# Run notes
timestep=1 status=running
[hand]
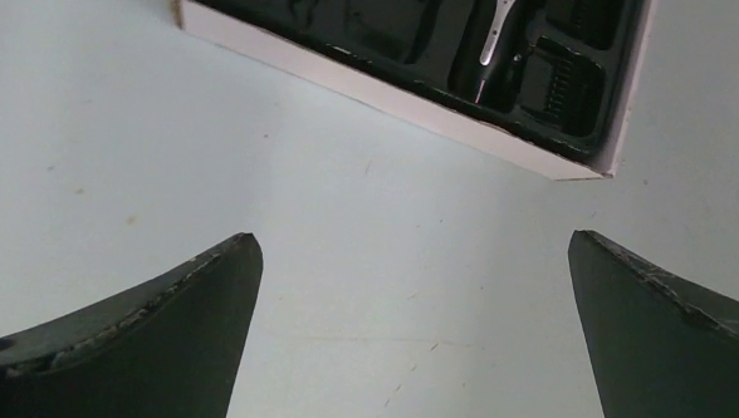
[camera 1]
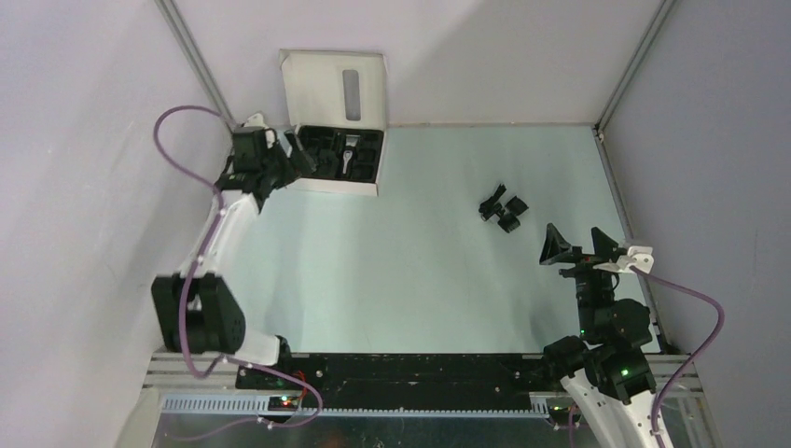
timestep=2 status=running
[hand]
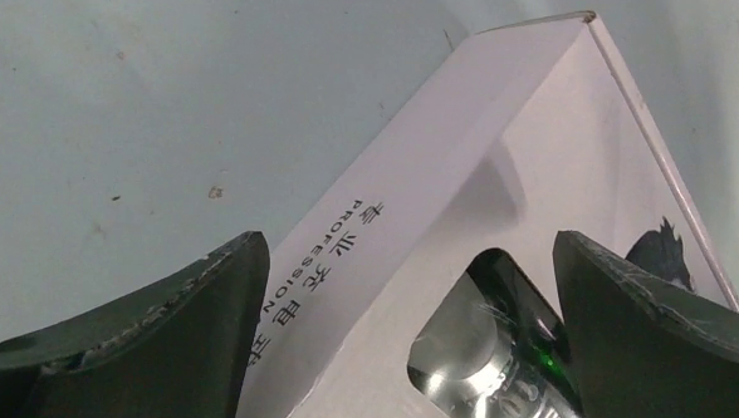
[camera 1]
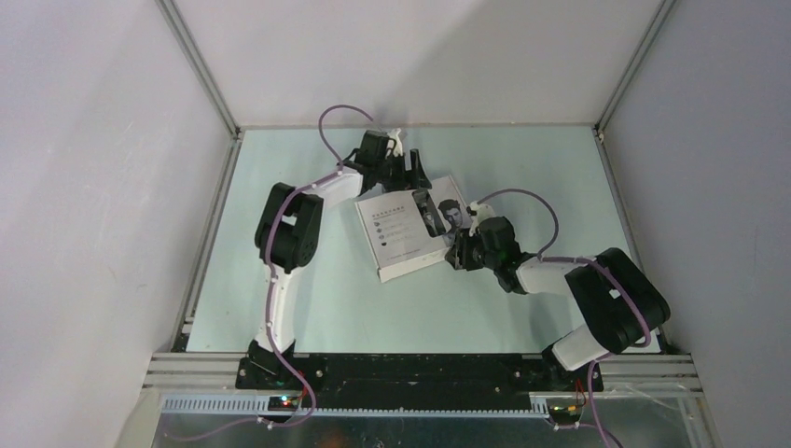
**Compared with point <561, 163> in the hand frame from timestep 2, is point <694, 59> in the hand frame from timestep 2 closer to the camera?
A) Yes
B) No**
B) No

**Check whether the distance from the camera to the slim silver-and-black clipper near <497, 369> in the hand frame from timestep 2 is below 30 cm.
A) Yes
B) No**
A) Yes

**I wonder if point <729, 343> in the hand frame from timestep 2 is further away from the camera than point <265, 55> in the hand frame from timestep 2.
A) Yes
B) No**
B) No

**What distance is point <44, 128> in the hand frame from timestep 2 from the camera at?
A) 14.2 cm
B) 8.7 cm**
A) 14.2 cm

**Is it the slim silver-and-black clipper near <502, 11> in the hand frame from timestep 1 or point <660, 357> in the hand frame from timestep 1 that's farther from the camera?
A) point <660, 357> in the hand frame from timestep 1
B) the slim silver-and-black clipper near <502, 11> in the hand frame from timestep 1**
B) the slim silver-and-black clipper near <502, 11> in the hand frame from timestep 1

